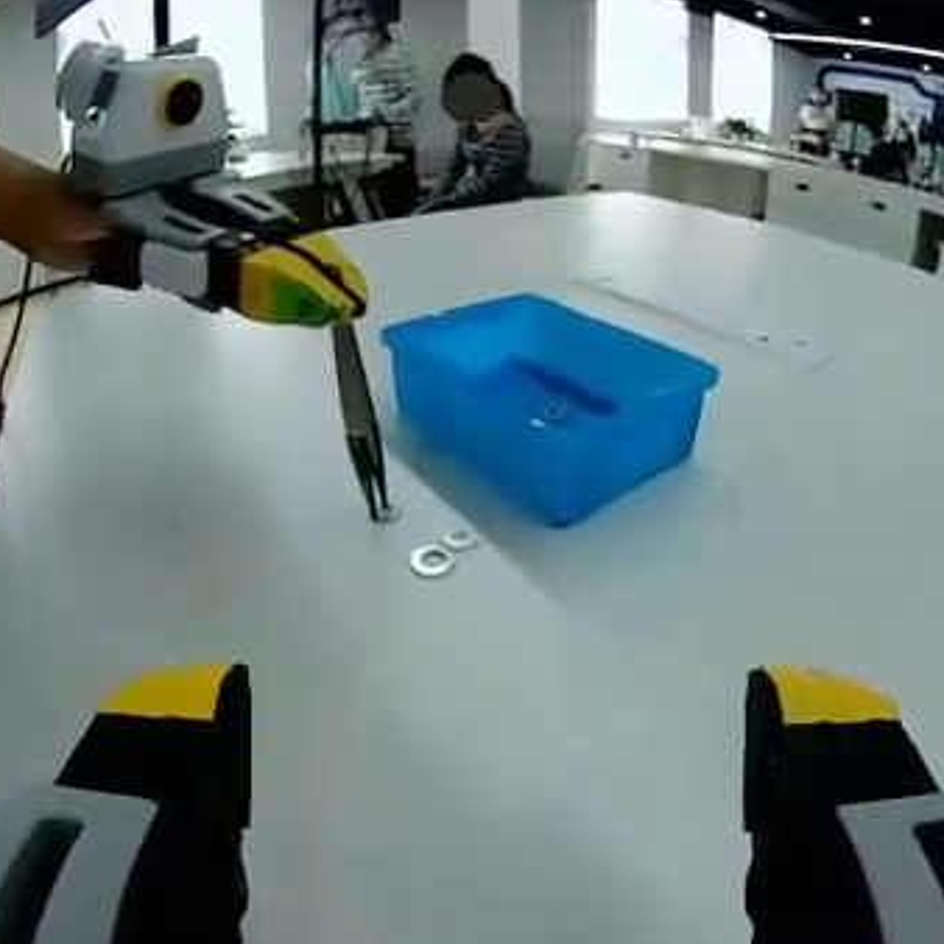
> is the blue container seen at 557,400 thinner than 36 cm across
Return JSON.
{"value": true}
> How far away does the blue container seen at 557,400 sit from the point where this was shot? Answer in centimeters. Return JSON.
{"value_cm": 37.9}
